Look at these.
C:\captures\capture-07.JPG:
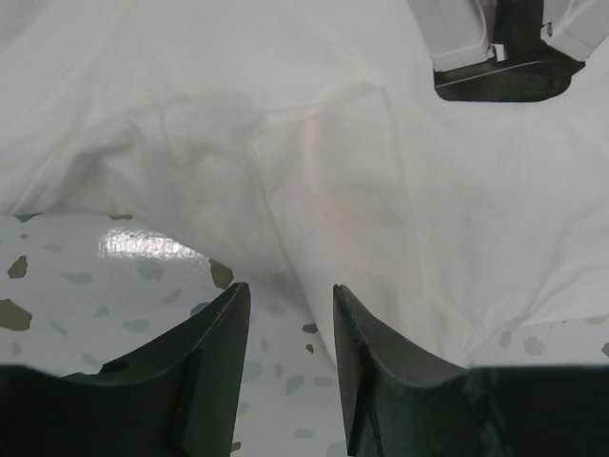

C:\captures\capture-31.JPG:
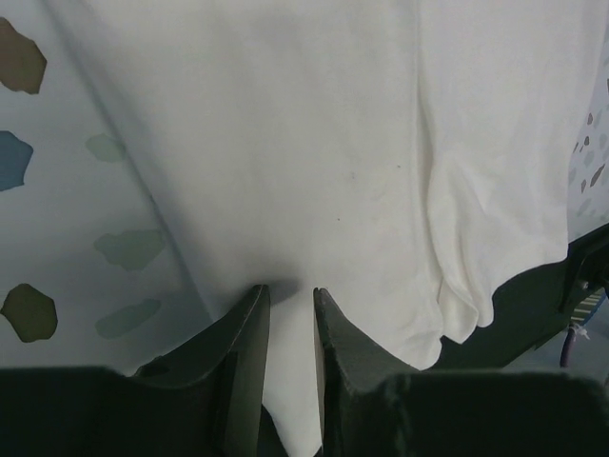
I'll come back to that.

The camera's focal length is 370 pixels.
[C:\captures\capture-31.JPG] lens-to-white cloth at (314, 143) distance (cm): 13.7
